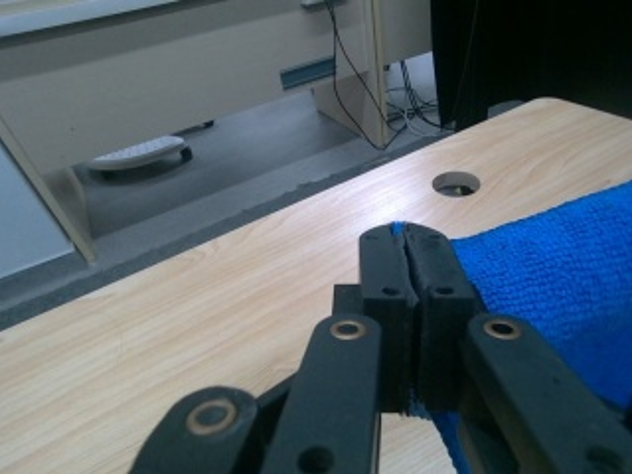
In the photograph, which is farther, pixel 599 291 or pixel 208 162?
pixel 208 162

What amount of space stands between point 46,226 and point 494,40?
59.08 inches

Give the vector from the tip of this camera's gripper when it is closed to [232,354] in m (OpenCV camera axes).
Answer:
(-0.080, 0.077, 0.201)

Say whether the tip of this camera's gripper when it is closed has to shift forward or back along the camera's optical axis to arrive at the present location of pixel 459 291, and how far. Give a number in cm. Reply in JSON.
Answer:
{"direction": "back", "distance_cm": 3.8}

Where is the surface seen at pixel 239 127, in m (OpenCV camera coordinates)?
(-0.362, -0.529, 2.112)

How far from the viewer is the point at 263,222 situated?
438mm

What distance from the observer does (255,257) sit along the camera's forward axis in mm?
396

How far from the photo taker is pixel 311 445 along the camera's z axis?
4.8 cm

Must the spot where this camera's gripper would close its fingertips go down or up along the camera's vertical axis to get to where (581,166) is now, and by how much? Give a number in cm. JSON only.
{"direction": "up", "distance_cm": 8.1}

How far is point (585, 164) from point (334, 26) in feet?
4.065

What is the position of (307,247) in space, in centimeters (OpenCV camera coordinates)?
(-0.7, 1.0, 39.5)

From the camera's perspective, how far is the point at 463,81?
1419 mm

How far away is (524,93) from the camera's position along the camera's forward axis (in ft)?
4.580

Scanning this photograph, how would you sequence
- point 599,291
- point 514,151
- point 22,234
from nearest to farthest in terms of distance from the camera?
1. point 599,291
2. point 514,151
3. point 22,234

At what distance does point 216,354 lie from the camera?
1.037 feet

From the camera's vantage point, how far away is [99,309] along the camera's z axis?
1.234ft

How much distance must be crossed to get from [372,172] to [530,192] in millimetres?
167

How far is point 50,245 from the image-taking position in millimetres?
1362

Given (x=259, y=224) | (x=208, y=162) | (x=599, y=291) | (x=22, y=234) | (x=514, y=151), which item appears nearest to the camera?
(x=599, y=291)

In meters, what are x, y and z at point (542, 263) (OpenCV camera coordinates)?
(0.048, 0.006, 0.087)

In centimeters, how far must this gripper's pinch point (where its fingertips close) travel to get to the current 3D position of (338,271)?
25.1

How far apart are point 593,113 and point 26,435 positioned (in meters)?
0.643

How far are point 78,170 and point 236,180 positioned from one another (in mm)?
784

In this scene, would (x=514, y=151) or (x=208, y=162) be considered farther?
(x=208, y=162)

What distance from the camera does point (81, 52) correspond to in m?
1.193

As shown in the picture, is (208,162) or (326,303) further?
(208,162)

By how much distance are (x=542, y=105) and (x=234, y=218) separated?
1.124 m
